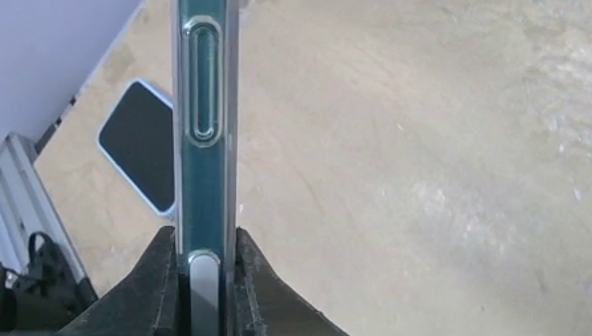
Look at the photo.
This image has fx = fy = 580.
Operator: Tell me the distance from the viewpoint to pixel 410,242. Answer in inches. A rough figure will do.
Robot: 13
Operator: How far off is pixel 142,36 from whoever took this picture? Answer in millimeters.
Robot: 568
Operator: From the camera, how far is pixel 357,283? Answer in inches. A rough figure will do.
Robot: 13
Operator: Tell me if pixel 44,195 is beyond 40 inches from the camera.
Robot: No
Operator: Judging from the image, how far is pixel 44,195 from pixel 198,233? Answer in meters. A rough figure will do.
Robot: 0.52
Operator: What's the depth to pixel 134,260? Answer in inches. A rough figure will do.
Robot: 18
